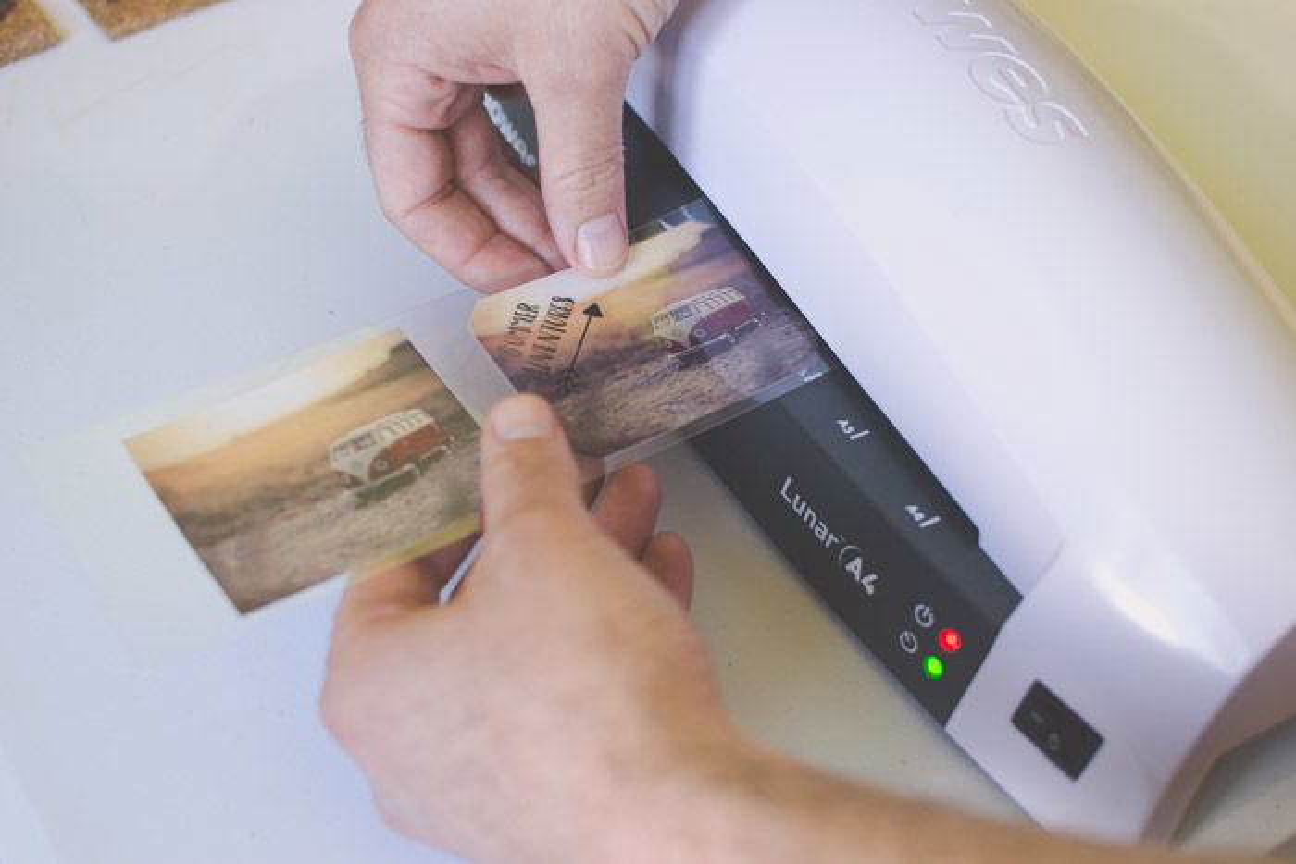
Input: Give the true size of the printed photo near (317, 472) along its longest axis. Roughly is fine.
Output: I'd guess 9 cm.
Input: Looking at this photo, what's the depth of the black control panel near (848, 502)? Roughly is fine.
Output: It's 57 cm away.
